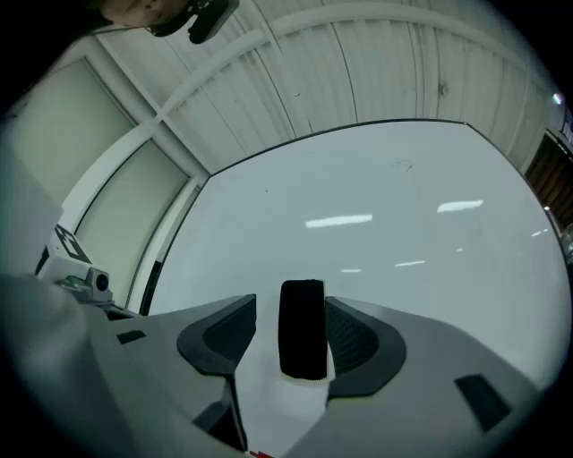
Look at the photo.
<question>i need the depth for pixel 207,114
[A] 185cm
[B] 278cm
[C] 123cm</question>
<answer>[C] 123cm</answer>
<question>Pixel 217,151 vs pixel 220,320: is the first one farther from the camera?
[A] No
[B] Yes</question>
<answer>[B] Yes</answer>
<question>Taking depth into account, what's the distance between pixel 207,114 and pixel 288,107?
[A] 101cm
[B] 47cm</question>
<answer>[A] 101cm</answer>
